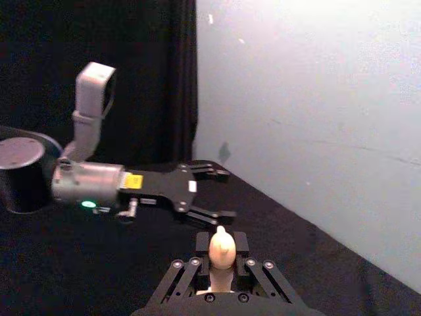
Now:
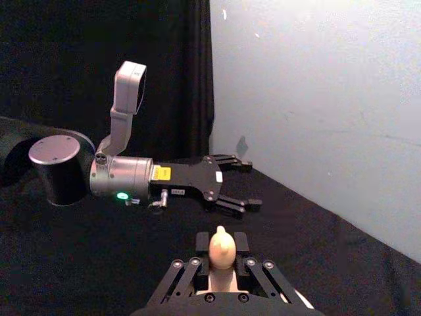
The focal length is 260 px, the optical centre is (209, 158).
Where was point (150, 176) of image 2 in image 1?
[120, 184]
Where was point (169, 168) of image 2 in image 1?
[140, 176]
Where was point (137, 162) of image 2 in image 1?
[105, 169]
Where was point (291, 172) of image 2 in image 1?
[271, 180]
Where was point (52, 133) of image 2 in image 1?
[14, 135]
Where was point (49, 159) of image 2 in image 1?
[6, 164]
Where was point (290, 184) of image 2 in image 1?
[270, 192]
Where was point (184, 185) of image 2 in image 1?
[155, 195]
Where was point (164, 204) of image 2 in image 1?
[132, 214]
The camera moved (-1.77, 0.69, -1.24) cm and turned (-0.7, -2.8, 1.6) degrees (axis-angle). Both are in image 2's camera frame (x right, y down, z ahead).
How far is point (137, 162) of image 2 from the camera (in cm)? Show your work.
Match in image 1: (105, 169)
Lens distortion: small
Without the rotation = (105, 169) rotated by (0.7, 2.8, -1.6) degrees = (120, 168)
Parallax in x = 120 − 137 = -17 px
Pixels from centre = 120 − 209 = -89 px
Depth = (focal length × move right − pixels from centre × move ahead) / parallax = (260 × (-1.77) − (-89) × (-1.24)) / (-17) = (-460.2 − 110.36) / (-17) = -570.56 / (-17) = 33.6 cm
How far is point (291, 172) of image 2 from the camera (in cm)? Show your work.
Match in image 1: (271, 180)
Lens distortion: small
Without the rotation = (271, 180) rotated by (0.7, 2.8, -1.6) degrees = (285, 175)
Parallax in x = 285 − 291 = -6 px, too small to triangulate
Depth by eye ≈ 64.1 cm
